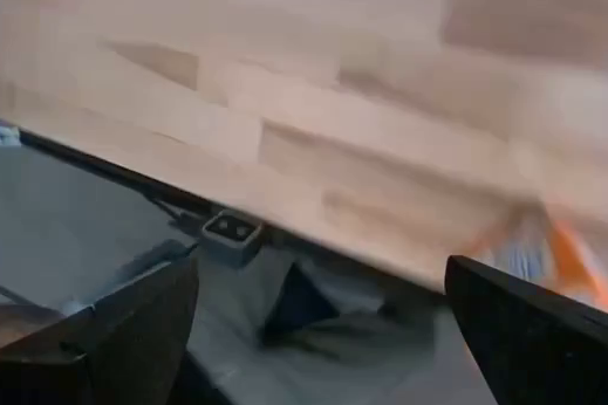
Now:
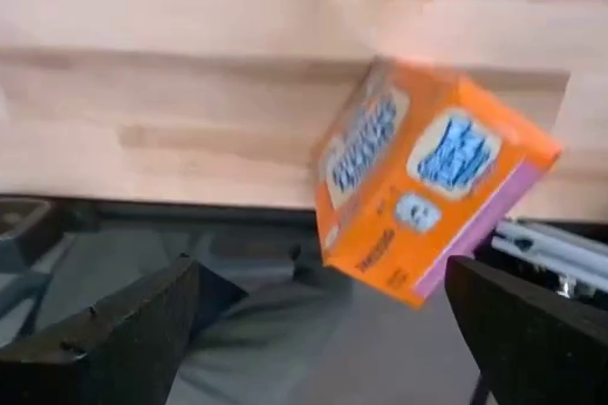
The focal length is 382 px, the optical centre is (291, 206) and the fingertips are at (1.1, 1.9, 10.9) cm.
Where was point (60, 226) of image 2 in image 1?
[261, 242]
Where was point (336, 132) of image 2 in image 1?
[487, 246]
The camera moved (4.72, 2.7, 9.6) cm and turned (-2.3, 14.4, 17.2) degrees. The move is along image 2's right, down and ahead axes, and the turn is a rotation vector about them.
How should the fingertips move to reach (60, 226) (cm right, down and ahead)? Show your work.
Match in image 1: (261, 242)
Lens distortion: small
Without the rotation = (261, 242) rotated by (2.3, -14.4, -17.2) degrees = (173, 251)
Shift in x = 173 - 60 = 113 px
Pixels from centre = 173 - 291 = -118 px
Depth = (focal length · move right - pixels from centre · move ahead) / shift = (382 · 4.72 - (-118) · 9.6) / 113 = (1803.04 - (-1132.8)) / 113 = 2935.84 / 113 = 26.0 cm
Right of the camera = (x - centre x) · depth / focal length = (60 - 291) · 26.0 / 382 = -15.7 cm
Down from the camera = (y - centre y) · depth / focal length = (226 - 206) · 26.0 / 382 = 1.4 cm
Offset = (right, down, depth) - fingertips = (-15.7, 1.4, 26.0) - (1.1, 1.9, 10.9) = (-16.8, -0.5, 15.1) cm
Between the fingers? no
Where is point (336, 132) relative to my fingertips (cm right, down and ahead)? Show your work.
Match in image 1: (487, 246)
Lens distortion: small
Without the rotation = (487, 246) rotated by (2.3, -14.4, -17.2) degrees = (379, 187)
Shift in y = 187 - 132 = 55 px
Pixels from centre = 187 - 206 = -19 px
Depth = (focal length · move down - pixels from centre · move ahead) / shift = (382 · 2.7 - (-19) · 9.6) / 55 = (1031.4 - (-182.4)) / 55 = 1213.8 / 55 = 22.1 cm
Right of the camera = (x - centre x) · depth / focal length = (336 - 291) · 22.1 / 382 = 2.6 cm
Down from the camera = (y - centre y) · depth / focal length = (132 - 206) · 22.1 / 382 = -4.3 cm
Offset = (right, down, depth) - fingertips = (2.6, -4.3, 22.1) - (1.1, 1.9, 10.9) = (1.5, -6.2, 11.2) cm
Between the fingers? no
